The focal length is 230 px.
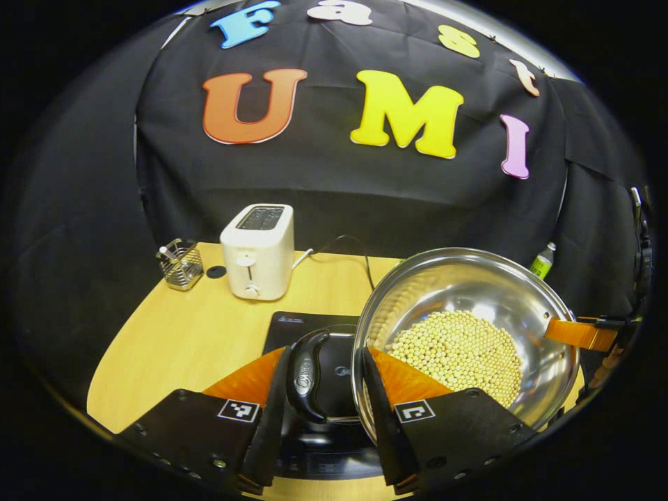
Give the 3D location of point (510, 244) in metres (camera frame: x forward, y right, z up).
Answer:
(0.684, 0.706, 0.030)

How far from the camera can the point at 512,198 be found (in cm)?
60.5

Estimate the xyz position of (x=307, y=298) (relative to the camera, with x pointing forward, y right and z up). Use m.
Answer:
(0.456, -0.055, -0.116)

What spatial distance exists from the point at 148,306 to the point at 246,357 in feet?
0.901

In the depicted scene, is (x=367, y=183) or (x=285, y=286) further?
(x=367, y=183)

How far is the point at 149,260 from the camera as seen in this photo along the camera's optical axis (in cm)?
58.5

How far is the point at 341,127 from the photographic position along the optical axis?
0.534 m

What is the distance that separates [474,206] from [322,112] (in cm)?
58.7

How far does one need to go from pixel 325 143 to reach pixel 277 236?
0.363 metres

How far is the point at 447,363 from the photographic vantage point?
0.163 meters

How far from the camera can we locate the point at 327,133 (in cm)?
54.1

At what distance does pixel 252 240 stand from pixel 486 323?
0.371m

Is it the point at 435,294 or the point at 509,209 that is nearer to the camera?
the point at 435,294

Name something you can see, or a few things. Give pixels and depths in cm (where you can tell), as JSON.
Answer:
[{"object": "pot", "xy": [467, 327], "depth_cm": 19.3}, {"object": "wire basket", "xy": [180, 263]}, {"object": "toaster", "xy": [257, 251], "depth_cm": 36.6}, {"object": "dark induction cooktop", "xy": [300, 327], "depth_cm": 33.7}]

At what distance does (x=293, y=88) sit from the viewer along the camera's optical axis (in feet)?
1.493

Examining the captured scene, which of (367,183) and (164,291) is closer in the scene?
(164,291)

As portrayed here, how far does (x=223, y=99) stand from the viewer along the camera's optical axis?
442mm

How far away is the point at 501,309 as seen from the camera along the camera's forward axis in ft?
0.654
